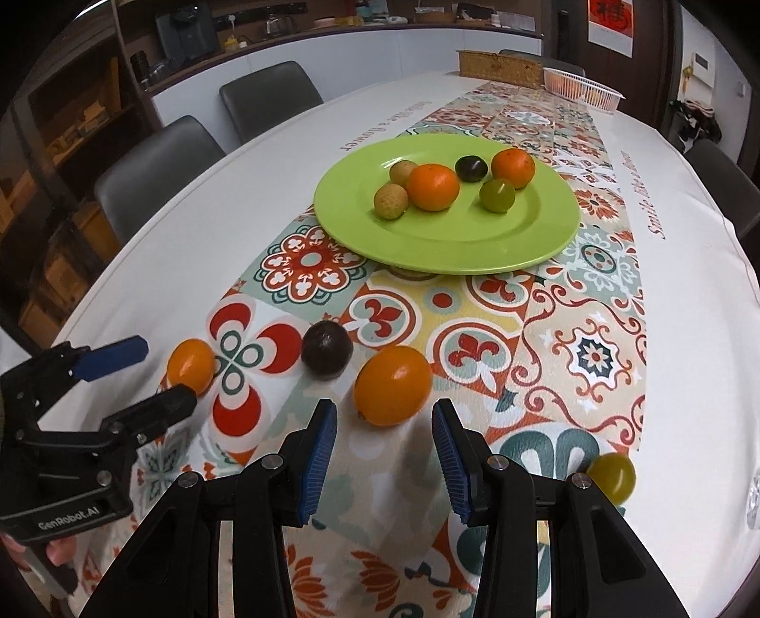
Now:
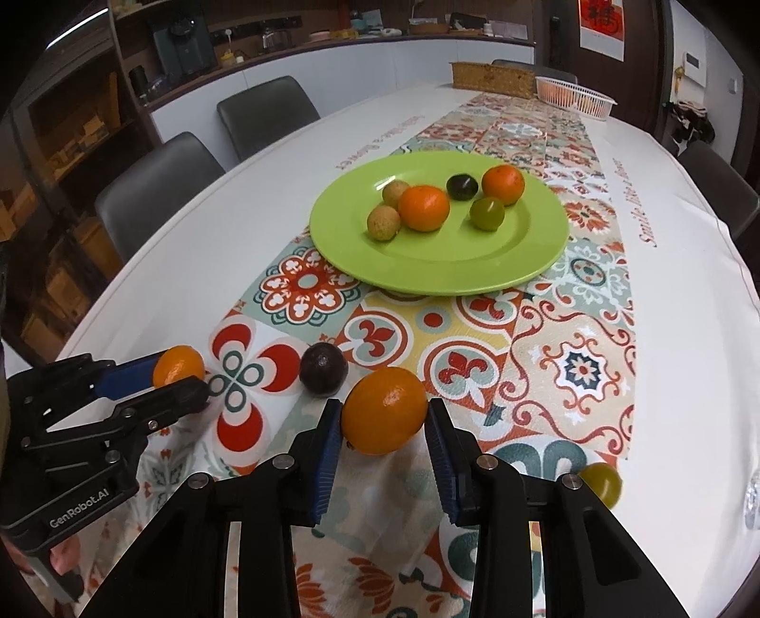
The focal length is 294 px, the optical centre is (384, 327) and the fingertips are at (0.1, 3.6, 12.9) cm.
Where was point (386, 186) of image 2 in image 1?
[394, 165]
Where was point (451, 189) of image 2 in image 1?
[460, 171]
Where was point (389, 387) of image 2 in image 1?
[396, 369]
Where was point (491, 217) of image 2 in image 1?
[501, 199]
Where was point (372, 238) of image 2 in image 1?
[378, 216]
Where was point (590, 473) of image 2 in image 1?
[603, 464]
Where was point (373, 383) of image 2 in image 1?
[379, 366]
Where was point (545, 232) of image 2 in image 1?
[556, 216]
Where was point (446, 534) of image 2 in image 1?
[455, 527]
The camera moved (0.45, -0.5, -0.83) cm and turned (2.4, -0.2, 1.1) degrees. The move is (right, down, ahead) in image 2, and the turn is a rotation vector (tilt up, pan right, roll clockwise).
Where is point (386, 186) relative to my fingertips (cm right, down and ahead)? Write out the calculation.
Match in image 1: (394, 165)
Lens distortion: too large to triangulate
Depth ≈ 23.5 cm
Right of the camera ≈ 0.2 cm
Down from the camera ≈ -12.3 cm
From the fingertips = (right, down, depth) - fingertips = (0.2, -12.3, 23.5) - (0.1, 3.6, 12.9) = (0.1, -15.9, 10.6) cm
Would the fingertips close on that exact spot? no
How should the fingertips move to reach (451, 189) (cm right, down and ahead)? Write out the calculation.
Match in image 1: (460, 171)
Lens distortion: too large to triangulate
Depth ≈ 24.0 cm
Right of the camera ≈ 6.1 cm
Down from the camera ≈ -12.4 cm
From the fingertips = (right, down, depth) - fingertips = (6.1, -12.4, 24.0) - (0.1, 3.6, 12.9) = (6.0, -16.0, 11.1) cm
Would the fingertips close on that exact spot? no
